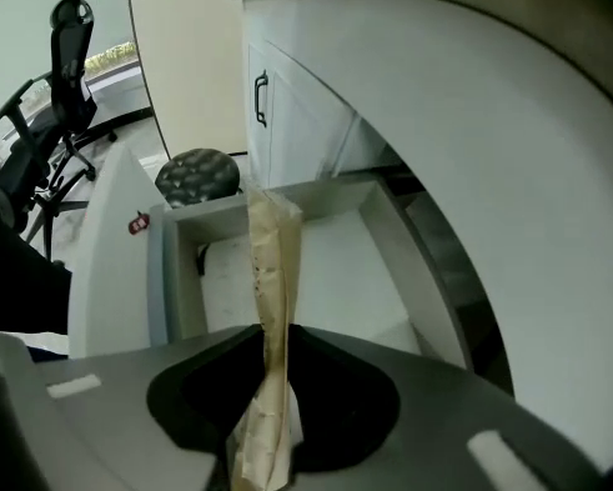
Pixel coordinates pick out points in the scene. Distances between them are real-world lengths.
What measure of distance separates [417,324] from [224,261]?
21.9cm

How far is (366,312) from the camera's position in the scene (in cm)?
19.3

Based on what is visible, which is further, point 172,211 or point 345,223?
point 345,223

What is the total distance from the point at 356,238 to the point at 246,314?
0.493 feet

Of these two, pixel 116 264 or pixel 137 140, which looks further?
pixel 137 140

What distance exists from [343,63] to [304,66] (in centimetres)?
9.6

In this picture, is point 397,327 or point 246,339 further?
point 397,327

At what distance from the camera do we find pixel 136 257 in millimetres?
95

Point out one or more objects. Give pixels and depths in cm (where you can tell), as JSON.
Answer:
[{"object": "office chair", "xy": [60, 66]}, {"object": "open white drawer", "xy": [316, 262], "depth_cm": 20.8}, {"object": "dark handle", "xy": [260, 99]}, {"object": "tan paper bag", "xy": [274, 281], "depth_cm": 9.7}]

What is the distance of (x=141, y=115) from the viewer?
104.2 centimetres

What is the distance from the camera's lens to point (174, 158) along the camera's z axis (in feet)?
2.083

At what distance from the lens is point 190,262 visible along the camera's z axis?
16.0 centimetres

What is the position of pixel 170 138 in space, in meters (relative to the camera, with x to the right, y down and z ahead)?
(-0.730, -0.588, 0.777)

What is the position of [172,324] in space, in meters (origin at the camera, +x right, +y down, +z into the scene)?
(-0.093, 0.058, 0.110)

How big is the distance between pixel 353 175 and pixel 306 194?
0.061 meters

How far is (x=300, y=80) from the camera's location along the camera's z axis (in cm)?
19.0

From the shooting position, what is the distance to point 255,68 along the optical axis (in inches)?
14.28

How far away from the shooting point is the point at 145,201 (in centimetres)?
11.7
